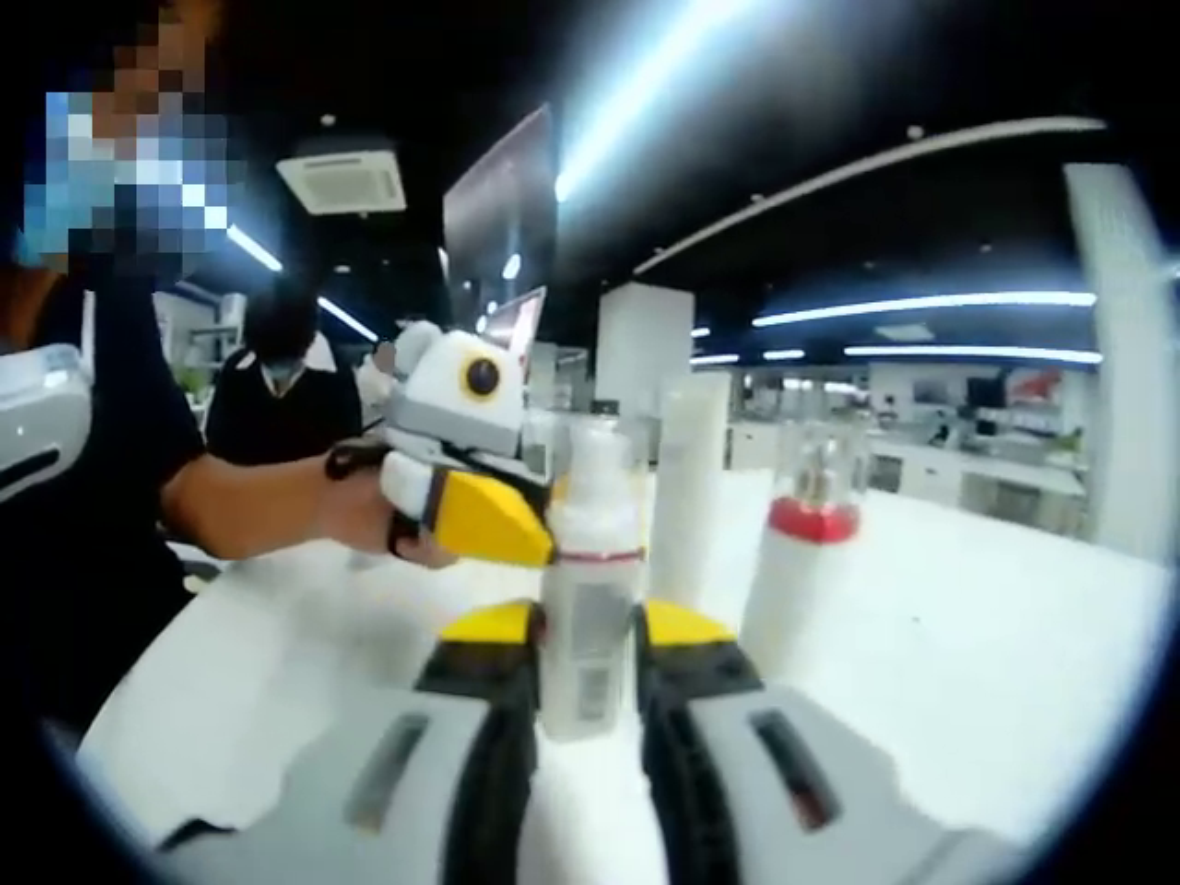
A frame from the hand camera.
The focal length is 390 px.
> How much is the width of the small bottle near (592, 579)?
~2.8 cm
